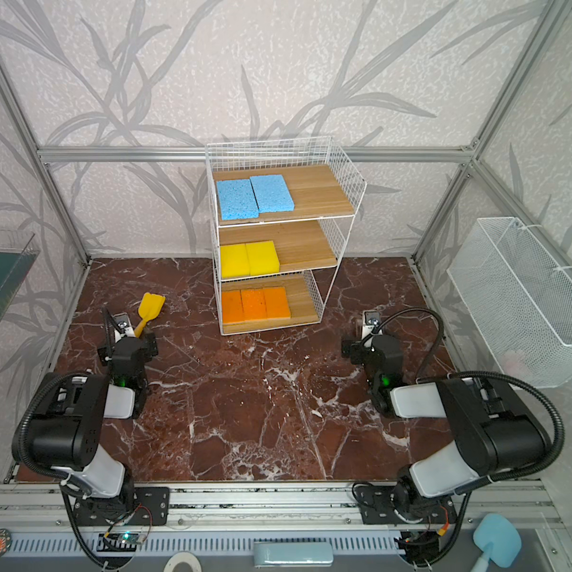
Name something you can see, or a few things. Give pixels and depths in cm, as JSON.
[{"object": "beige orange scrub sponge", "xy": [237, 305], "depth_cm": 106.8}, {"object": "white wire wooden shelf", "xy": [283, 210], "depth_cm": 74.2}, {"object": "yellow toy shovel", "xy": [151, 306], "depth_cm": 109.2}]
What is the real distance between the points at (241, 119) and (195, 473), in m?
0.876
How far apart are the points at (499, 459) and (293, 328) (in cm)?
63.4
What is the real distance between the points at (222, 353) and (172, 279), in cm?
33.1
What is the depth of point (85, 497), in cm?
63.6
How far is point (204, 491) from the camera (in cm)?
78.2
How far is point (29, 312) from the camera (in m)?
0.971
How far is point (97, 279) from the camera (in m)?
1.175
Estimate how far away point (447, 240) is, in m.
1.139
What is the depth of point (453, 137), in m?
0.957
